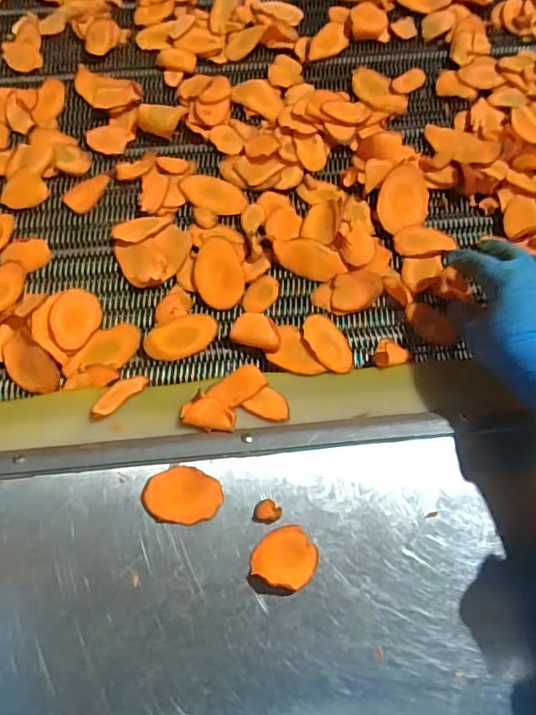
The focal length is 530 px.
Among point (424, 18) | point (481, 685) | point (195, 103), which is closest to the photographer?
point (481, 685)

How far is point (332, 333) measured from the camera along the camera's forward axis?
467 millimetres

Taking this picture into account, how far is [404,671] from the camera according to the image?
32.5 centimetres

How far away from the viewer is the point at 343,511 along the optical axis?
36.2 centimetres

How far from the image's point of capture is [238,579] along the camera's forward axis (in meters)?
0.344

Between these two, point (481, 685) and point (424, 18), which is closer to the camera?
point (481, 685)

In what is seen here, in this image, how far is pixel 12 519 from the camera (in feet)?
1.173

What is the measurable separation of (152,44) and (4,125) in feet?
0.621

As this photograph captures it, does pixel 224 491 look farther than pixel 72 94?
No

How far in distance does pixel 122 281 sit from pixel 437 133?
36.0 centimetres

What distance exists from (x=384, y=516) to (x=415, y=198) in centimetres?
31.5

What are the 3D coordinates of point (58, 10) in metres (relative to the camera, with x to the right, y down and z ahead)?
(-0.246, -0.407, 0.619)

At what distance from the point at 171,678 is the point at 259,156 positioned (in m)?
0.453

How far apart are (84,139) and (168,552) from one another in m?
0.423

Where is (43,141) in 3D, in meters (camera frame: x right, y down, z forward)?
(-0.229, -0.221, 0.539)

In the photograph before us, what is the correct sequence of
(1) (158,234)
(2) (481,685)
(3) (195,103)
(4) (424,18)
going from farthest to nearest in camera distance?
(4) (424,18), (3) (195,103), (1) (158,234), (2) (481,685)

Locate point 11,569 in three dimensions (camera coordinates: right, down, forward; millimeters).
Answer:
(-168, 139, 346)

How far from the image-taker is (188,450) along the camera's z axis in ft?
1.236

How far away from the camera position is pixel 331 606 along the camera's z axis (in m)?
0.338

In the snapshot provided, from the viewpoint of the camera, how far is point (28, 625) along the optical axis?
33.4 centimetres

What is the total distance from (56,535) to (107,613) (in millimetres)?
61

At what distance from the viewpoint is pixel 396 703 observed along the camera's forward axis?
319 millimetres

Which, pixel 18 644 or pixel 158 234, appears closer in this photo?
pixel 18 644
